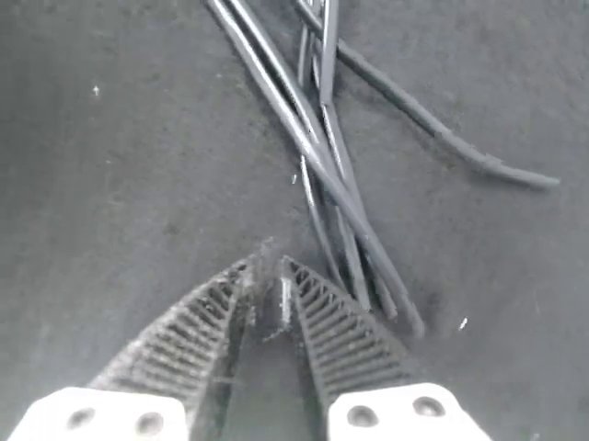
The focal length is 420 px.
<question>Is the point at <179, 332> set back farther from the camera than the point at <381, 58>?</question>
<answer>No</answer>
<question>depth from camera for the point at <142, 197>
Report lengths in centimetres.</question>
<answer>12.7</answer>
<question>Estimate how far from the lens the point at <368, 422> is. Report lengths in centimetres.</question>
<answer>7.5</answer>
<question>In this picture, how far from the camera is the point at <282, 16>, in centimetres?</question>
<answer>13.8</answer>
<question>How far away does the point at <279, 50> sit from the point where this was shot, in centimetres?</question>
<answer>13.6</answer>
